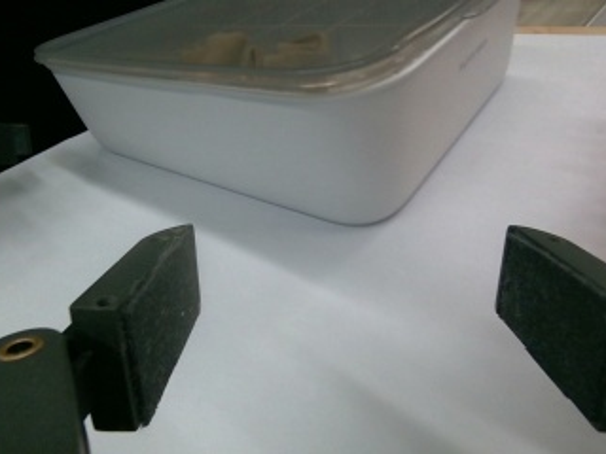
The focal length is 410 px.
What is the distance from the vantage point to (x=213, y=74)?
20.6cm

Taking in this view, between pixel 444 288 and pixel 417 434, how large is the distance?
0.065m

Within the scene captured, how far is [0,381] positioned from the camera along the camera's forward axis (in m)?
0.057

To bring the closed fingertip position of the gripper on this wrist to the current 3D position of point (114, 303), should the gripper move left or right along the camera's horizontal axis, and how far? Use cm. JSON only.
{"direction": "left", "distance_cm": 4.3}

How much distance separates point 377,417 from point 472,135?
7.91 inches

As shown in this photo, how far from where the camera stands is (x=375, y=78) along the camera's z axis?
16.9 cm

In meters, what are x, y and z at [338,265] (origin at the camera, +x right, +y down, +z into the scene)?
(0.018, 0.019, 0.204)

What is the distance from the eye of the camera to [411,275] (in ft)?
0.625

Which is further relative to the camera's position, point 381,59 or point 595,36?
point 595,36

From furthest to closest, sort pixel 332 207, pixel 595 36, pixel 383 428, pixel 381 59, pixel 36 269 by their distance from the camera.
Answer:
pixel 595 36, pixel 36 269, pixel 332 207, pixel 381 59, pixel 383 428

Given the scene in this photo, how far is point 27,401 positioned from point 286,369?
122mm

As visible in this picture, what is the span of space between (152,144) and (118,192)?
0.045 metres

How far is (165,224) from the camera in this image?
26.1cm

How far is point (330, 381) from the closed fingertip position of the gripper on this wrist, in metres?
0.069

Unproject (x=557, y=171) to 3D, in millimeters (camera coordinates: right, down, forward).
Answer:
(143, -31, 226)

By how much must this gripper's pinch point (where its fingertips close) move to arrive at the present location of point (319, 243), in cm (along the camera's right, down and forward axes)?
(-0.3, 0.0, 10.8)

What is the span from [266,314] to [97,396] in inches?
4.81

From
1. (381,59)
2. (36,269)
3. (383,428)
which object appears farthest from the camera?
(36,269)

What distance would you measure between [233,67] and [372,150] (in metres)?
0.079

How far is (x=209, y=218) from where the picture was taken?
256mm

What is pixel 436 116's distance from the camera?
217 mm

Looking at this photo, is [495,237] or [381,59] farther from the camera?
[495,237]

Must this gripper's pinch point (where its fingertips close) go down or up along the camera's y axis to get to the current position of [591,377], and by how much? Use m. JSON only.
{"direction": "down", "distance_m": 0.018}

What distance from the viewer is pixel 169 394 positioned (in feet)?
0.548

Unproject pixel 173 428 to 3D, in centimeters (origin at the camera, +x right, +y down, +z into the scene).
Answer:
(-4.9, 7.6, 15.6)

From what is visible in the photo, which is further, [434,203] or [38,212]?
[38,212]

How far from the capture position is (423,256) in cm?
19.8
